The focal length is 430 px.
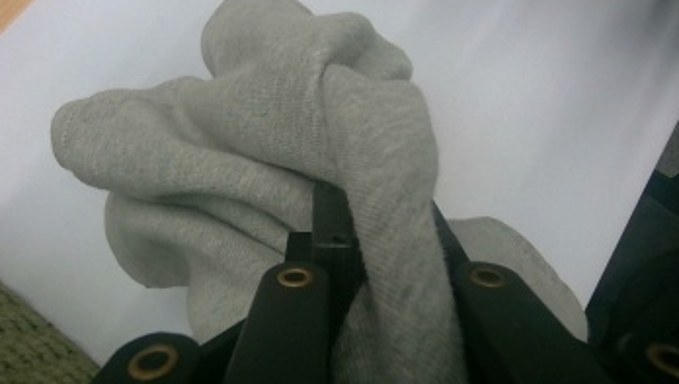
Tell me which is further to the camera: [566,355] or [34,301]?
[34,301]

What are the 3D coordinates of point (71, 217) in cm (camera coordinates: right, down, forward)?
(-20.0, 1.9, 31.0)

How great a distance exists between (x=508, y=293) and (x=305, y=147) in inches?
2.09

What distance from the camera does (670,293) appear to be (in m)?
0.359

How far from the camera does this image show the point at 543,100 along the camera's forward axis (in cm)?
33.9

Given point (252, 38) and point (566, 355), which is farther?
point (252, 38)

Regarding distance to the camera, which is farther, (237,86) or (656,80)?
(656,80)

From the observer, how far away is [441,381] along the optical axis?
0.068 metres

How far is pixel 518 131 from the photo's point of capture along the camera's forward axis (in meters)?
0.332

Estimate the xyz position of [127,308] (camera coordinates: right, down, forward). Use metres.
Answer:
(-0.149, 0.082, 0.295)

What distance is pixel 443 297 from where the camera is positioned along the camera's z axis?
7.3 centimetres

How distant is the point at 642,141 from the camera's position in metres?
0.332

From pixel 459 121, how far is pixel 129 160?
0.267 meters

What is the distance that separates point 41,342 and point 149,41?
0.237 metres

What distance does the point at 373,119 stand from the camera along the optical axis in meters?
0.087

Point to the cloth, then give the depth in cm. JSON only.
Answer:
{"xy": [307, 174], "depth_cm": 11.2}

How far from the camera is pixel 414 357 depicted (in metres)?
0.070

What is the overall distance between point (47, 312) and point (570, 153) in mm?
402
